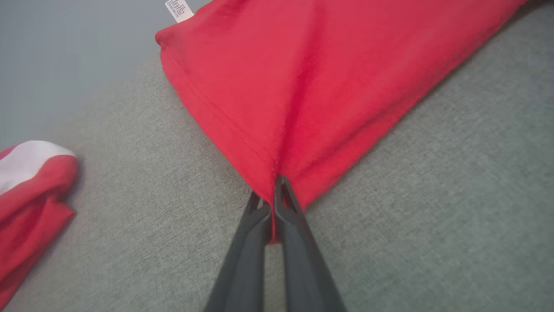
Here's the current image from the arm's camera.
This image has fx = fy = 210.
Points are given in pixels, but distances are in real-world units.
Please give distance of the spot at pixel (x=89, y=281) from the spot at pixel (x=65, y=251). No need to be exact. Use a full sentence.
The actual distance between the spot at pixel (x=89, y=281) and the spot at pixel (x=65, y=251) is close to 4cm.

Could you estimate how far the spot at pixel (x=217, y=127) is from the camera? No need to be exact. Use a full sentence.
From the lens, the spot at pixel (x=217, y=127) is about 15cm away.

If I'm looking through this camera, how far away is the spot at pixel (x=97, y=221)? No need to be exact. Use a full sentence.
Looking through the camera, the spot at pixel (x=97, y=221) is about 15cm away.

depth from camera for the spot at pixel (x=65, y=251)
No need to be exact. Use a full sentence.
The spot at pixel (x=65, y=251) sits 15cm from the camera.

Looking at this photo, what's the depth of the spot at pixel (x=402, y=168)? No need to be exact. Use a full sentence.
The spot at pixel (x=402, y=168) appears at a camera distance of 12cm.

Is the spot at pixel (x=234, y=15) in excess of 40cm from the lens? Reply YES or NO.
NO

